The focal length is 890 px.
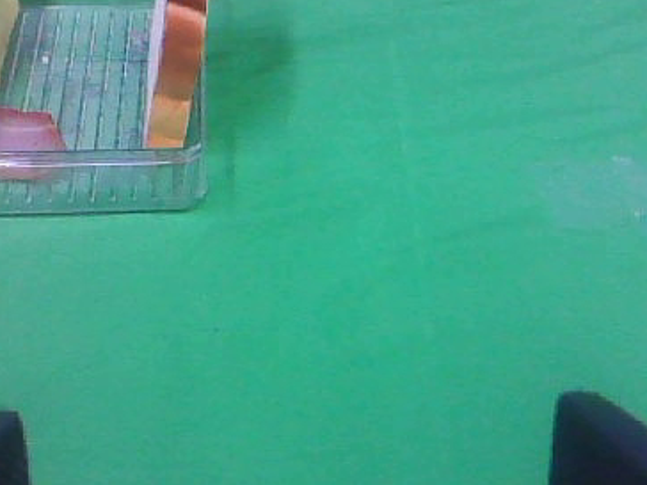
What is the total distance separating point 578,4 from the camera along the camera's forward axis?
58.8cm

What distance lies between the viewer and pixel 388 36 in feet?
1.833

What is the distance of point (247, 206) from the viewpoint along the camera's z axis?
0.464 metres

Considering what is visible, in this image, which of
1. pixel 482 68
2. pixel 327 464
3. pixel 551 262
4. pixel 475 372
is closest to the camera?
pixel 327 464

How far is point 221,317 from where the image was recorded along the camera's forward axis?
41.9 cm

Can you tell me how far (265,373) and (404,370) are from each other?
63 mm

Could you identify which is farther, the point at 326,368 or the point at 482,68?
the point at 482,68

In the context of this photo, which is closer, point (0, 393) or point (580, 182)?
point (0, 393)

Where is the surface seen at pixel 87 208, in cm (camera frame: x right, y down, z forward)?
(-12.2, -1.8, 45.6)

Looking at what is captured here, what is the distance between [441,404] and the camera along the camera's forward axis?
0.397 metres

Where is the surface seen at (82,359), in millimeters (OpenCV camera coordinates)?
(-110, 53, 401)

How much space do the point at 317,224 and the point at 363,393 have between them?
100 millimetres

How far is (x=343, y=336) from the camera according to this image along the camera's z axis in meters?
0.416

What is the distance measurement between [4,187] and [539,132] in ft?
0.966

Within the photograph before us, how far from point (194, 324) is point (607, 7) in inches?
13.90

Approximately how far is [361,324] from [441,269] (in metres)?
0.053

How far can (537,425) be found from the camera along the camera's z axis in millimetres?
392

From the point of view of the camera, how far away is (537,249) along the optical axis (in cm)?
45.6

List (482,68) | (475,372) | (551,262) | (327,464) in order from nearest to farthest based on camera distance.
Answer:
(327,464) → (475,372) → (551,262) → (482,68)

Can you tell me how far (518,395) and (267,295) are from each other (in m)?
0.124

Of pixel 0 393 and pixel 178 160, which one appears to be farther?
pixel 178 160

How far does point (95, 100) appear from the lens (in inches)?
20.04

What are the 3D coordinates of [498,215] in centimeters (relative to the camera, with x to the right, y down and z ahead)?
(9.1, -1.4, 46.8)
